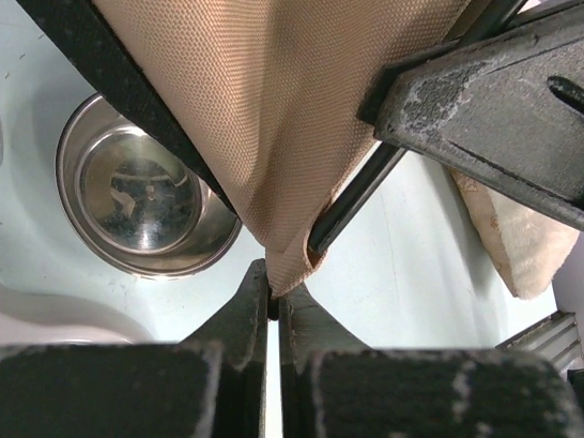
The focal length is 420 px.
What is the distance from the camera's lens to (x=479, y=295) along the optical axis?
1.770 feet

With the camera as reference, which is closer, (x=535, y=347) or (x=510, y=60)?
(x=510, y=60)

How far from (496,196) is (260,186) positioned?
1.434 feet

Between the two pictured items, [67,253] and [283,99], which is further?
[67,253]

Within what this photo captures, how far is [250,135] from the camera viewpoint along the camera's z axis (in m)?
0.105

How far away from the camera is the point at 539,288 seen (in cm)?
50.2

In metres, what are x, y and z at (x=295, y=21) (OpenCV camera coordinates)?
(0.001, -0.045, 0.096)

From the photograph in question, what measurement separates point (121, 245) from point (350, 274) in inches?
8.24

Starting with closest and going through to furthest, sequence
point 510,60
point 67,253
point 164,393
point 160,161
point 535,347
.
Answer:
point 164,393 → point 510,60 → point 67,253 → point 160,161 → point 535,347

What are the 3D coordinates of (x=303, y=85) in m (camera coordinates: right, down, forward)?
(0.003, -0.032, 0.101)

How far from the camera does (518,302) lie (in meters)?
0.614

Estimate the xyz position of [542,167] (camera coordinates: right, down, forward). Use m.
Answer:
(0.057, -0.012, 0.095)

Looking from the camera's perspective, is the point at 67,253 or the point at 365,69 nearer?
the point at 365,69

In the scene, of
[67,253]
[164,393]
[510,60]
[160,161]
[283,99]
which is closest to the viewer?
[164,393]

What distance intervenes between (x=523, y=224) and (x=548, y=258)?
5.3cm

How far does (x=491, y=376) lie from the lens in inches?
1.31

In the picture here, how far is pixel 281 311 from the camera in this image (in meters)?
0.100

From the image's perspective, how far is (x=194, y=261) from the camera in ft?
0.832

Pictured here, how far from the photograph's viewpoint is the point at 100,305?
237 mm

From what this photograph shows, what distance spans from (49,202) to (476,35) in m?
0.229

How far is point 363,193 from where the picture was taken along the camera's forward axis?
9.9 centimetres

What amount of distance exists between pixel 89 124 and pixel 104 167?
0.028 meters

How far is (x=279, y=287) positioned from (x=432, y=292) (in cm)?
40.0
